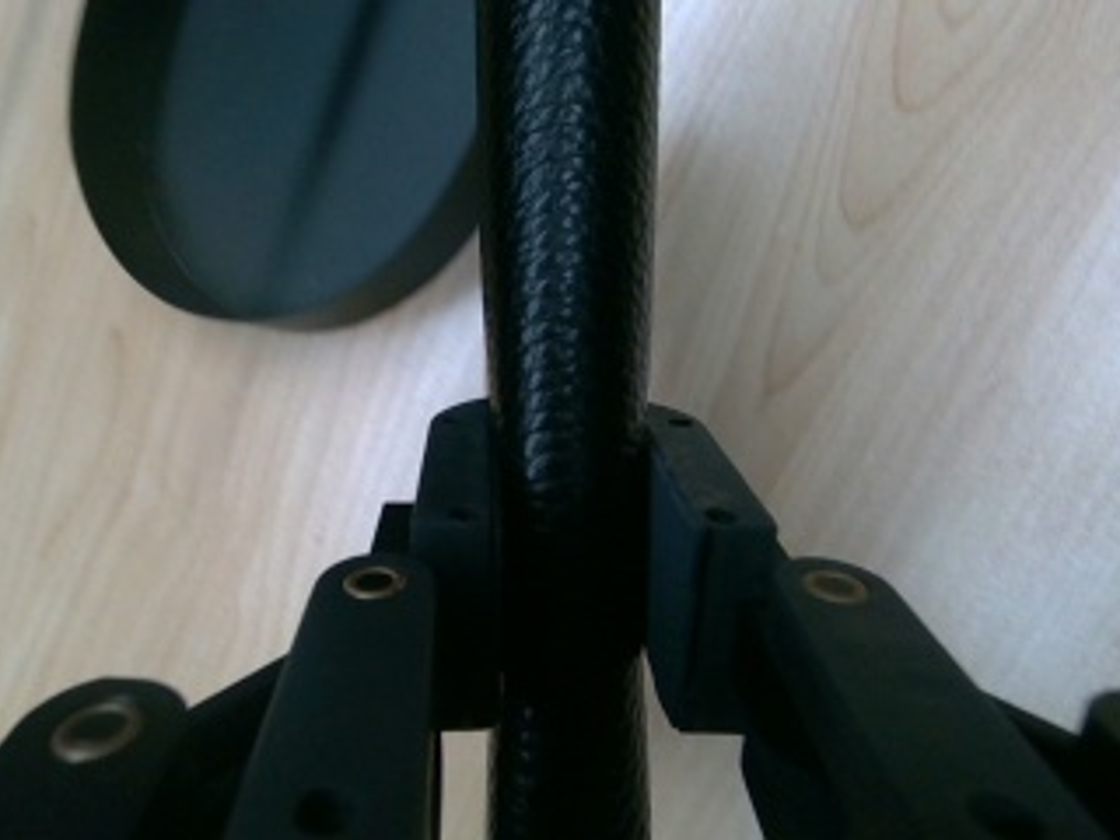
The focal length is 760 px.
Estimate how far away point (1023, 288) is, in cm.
17.7
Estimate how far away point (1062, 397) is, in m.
0.175
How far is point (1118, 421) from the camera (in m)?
0.171
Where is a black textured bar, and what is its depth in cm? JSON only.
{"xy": [565, 75], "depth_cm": 8.4}
